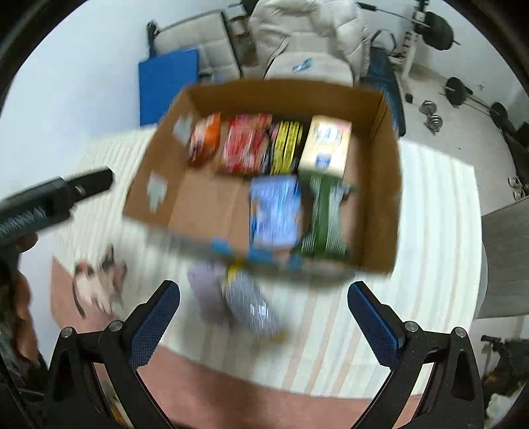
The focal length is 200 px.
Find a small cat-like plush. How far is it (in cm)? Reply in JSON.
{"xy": [100, 286], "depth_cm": 33.7}
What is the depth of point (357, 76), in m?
0.828
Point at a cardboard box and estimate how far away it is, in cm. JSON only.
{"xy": [202, 206], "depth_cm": 32.4}
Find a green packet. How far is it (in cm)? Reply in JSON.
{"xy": [322, 243], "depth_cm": 23.4}
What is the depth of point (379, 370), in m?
0.205
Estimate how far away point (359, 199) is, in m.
0.277
